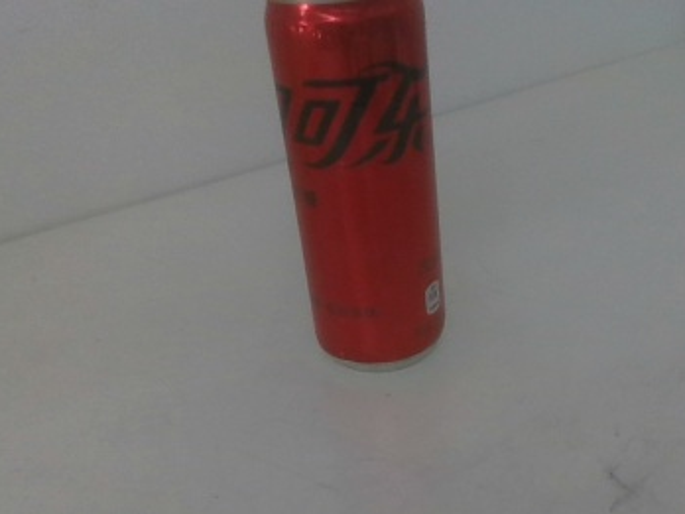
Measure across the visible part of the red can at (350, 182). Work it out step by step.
Physical size ≈ 5.2 cm
Edge pixels: (295, 187), (434, 177)
Size in pixels = √((434 − 295)² + (187 − 177)²) = 139 px
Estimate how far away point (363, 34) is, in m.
0.285
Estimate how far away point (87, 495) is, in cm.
32.8
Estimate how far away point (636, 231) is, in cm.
47.9
